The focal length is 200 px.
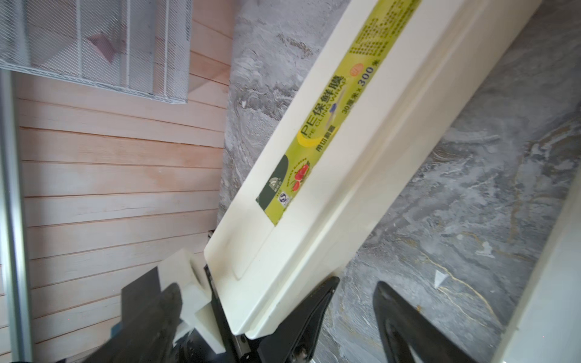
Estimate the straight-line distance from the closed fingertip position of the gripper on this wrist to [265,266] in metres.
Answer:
0.042

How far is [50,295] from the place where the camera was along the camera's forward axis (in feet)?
1.653

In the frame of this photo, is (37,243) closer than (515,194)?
No

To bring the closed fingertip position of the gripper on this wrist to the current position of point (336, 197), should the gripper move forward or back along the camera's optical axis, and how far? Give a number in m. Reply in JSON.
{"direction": "forward", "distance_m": 0.027}

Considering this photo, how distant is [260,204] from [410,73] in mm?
123

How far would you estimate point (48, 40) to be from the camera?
37.7cm

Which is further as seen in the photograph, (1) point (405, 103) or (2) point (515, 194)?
(2) point (515, 194)

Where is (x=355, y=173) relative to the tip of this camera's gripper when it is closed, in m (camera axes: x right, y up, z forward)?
(0.044, 0.054, 0.025)

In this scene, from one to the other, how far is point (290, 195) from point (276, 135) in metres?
0.059

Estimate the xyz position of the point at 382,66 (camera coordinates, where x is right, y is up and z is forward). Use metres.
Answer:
(0.060, 0.062, 0.119)

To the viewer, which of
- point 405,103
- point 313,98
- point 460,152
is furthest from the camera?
point 460,152

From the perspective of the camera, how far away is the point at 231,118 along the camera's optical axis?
0.574m

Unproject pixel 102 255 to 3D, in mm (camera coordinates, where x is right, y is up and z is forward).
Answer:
(-473, -192, 544)

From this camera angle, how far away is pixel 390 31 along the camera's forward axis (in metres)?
0.120

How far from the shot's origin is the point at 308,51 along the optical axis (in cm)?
35.0

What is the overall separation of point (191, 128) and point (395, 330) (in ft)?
2.058

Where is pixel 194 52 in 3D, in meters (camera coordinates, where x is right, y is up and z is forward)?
(-0.229, 0.320, 0.551)

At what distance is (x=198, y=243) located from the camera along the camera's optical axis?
0.703 meters

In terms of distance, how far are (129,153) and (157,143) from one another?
0.069 m

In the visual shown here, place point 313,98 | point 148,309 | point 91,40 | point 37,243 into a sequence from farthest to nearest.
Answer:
point 37,243
point 91,40
point 313,98
point 148,309

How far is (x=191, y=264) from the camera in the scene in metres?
0.137

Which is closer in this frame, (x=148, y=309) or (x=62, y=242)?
(x=148, y=309)

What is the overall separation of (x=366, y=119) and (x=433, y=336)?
0.096 m

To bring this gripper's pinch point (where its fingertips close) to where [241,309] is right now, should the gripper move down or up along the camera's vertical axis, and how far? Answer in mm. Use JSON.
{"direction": "down", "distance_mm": 32}

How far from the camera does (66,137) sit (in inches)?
17.77

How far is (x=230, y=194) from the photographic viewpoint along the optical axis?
1.927ft

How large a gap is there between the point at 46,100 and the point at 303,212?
0.607m
